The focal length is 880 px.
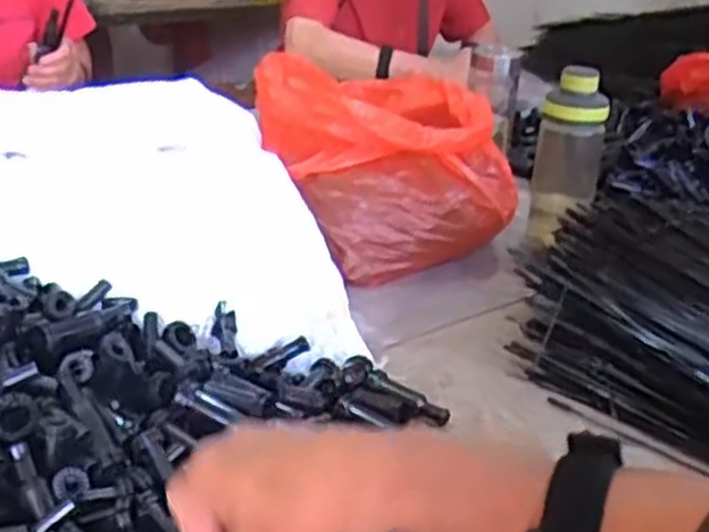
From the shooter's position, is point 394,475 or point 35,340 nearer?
point 394,475

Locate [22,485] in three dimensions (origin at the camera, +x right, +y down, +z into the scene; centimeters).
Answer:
(-17.4, 11.5, 46.2)

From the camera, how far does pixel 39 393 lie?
1.652ft

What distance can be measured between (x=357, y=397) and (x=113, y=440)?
19.9 centimetres

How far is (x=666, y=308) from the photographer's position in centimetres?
72.1

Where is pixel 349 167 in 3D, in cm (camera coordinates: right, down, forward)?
(-0.5, -9.8, 87.5)

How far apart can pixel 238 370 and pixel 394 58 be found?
1094mm

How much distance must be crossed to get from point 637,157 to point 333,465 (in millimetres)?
984

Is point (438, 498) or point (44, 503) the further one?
point (44, 503)

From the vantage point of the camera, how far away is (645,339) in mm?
681

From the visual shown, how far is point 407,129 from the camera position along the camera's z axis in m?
0.863

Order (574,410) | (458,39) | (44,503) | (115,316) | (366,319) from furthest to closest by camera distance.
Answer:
(458,39)
(366,319)
(574,410)
(115,316)
(44,503)

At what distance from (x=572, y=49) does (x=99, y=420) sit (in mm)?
1717

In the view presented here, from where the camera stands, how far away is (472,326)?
2.645 ft

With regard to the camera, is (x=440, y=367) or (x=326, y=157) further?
(x=326, y=157)

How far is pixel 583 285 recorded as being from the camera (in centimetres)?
73.3

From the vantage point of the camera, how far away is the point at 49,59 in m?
1.347

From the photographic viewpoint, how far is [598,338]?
2.301ft

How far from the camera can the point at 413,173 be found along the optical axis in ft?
2.861

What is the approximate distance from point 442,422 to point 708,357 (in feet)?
0.682

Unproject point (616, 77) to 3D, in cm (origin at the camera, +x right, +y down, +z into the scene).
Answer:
(55.1, -39.6, 184.4)

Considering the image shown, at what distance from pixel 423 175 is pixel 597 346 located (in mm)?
263

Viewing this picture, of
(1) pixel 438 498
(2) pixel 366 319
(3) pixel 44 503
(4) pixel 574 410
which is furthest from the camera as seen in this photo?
(2) pixel 366 319
